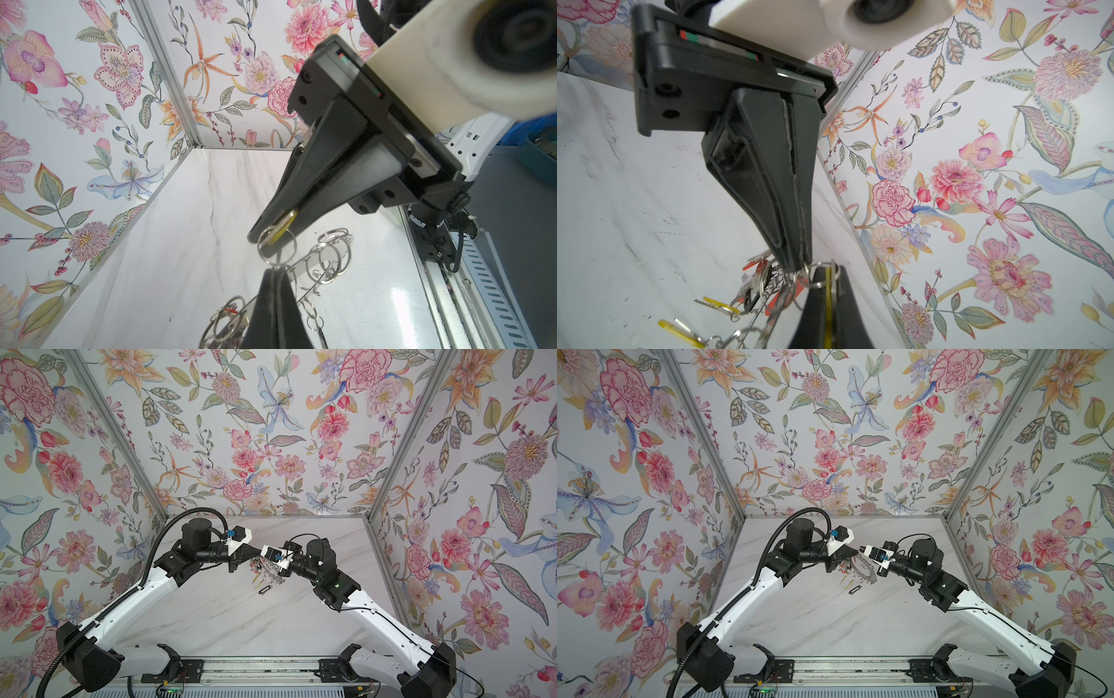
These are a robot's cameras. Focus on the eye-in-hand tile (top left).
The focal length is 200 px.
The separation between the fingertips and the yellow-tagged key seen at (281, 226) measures 1 in.
